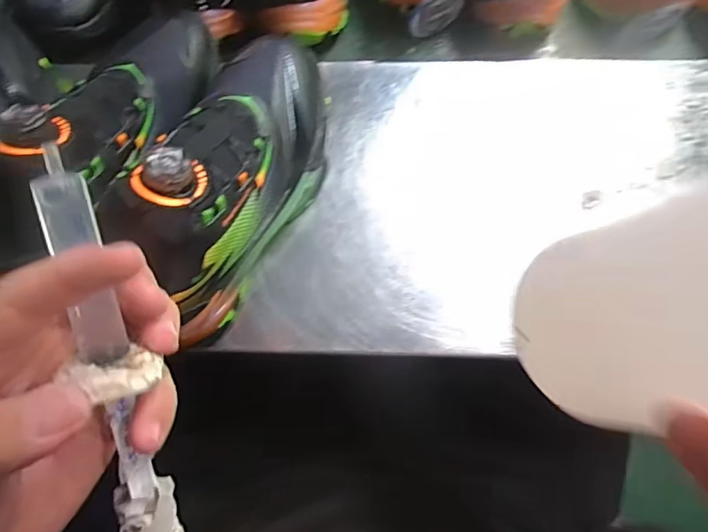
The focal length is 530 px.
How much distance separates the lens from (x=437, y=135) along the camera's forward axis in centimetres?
42.5

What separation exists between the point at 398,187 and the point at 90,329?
0.912 feet

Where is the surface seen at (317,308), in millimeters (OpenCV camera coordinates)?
(-27, 32, 390)

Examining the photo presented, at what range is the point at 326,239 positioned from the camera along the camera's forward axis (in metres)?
0.403

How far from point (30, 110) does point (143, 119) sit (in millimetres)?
67

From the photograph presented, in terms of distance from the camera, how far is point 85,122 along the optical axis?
0.322 meters

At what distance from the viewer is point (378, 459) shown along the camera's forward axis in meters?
0.496

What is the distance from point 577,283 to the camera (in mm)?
227

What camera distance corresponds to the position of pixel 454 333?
39.4 cm

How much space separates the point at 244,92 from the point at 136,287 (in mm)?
219

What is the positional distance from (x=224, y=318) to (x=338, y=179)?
0.447ft

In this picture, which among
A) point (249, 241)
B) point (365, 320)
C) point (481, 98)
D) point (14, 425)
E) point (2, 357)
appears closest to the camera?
point (14, 425)

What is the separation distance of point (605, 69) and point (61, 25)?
44.9 cm

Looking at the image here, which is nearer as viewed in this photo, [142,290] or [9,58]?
[142,290]

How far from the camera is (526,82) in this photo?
1.433 ft

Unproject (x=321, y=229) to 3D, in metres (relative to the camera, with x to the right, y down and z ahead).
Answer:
(-0.025, -0.028, 0.404)

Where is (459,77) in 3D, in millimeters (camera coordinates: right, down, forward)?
(87, -156, 439)

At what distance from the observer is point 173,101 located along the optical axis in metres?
0.370

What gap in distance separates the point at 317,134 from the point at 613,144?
22.0 cm

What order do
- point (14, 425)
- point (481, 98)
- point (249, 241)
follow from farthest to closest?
1. point (481, 98)
2. point (249, 241)
3. point (14, 425)

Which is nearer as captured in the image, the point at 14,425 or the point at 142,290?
the point at 14,425

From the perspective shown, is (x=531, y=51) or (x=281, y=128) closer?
(x=281, y=128)

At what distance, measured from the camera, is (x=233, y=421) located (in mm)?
395
